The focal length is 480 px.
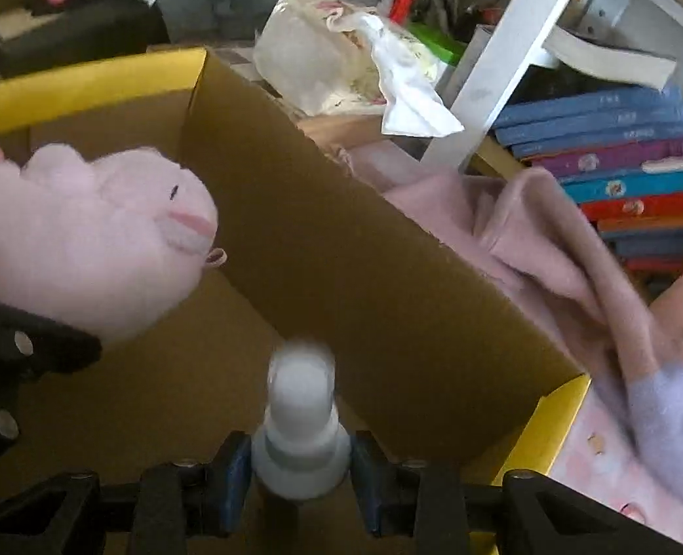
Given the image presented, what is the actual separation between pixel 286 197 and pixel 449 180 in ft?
0.664

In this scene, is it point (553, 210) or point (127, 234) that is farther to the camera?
point (553, 210)

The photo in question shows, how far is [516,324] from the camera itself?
0.585 feet

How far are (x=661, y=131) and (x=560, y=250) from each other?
0.202 meters

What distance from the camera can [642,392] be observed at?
32.3 cm

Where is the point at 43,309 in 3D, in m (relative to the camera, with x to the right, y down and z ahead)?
(-0.085, 0.008, 0.122)

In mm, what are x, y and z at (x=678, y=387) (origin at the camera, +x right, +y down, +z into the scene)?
(270, 78, 315)

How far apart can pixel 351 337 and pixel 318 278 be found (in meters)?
0.032

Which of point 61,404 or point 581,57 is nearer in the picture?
point 61,404

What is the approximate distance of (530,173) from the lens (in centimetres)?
39.9

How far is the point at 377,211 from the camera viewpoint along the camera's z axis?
201mm

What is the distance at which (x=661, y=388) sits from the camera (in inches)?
12.39

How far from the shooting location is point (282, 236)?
0.781ft

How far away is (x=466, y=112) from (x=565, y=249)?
16.6 cm

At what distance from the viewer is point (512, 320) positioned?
17.9 cm

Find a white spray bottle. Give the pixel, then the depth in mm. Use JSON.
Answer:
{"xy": [301, 428], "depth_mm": 111}

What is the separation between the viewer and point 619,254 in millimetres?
475

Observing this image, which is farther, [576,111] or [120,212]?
[576,111]
